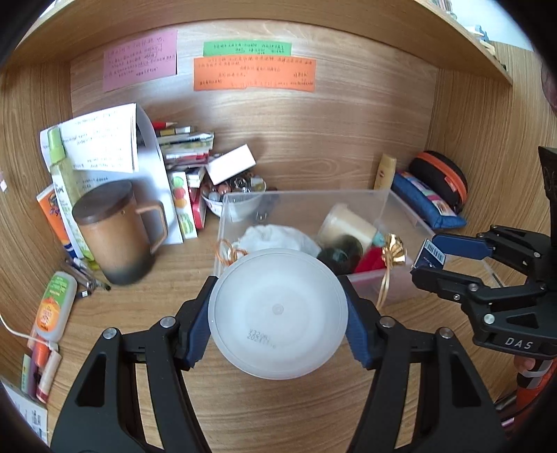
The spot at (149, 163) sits 0.221 m from the camera.
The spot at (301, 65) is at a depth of 0.293 m.
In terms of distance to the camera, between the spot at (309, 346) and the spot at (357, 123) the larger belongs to the spot at (357, 123).
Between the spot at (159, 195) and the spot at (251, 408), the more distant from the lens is the spot at (159, 195).
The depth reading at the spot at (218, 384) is 0.152 m.
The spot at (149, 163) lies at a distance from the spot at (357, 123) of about 0.378 m.
